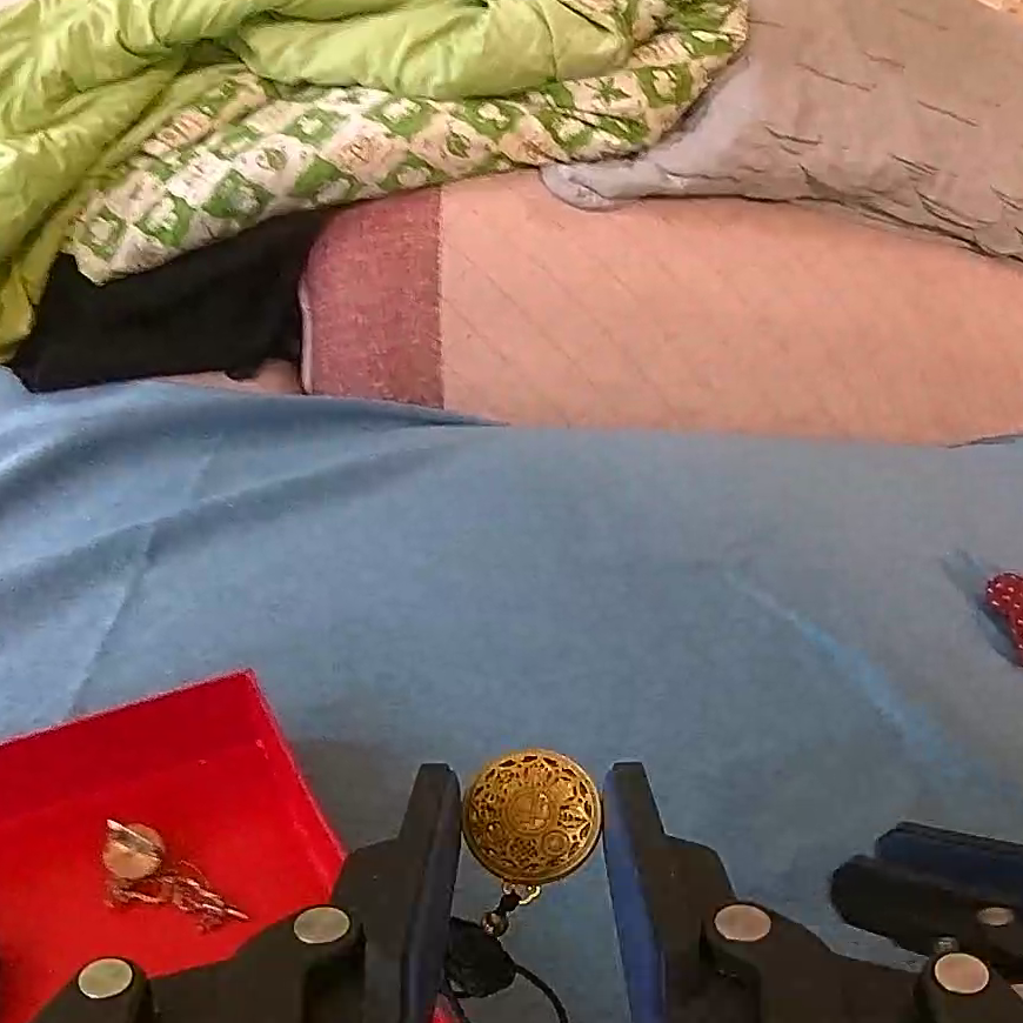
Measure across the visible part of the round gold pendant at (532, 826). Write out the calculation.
True size ≈ 2.3 cm
Opposite edges: (532, 750), (532, 886)
Apparent size = 886 − 750 = 136 px
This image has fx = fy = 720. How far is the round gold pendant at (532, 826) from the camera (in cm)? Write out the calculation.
Depth = focal length × true size ÷ apparent size = 720 × 2.3 ÷ 136 = 12.2 cm
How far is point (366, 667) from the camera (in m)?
0.291
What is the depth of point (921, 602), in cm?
36.7
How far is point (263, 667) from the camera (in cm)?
28.3
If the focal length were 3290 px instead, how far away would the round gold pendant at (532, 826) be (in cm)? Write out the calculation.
Depth = focal length × true size ÷ apparent size = 3290 × 2.3 ÷ 136 = 55.6 cm
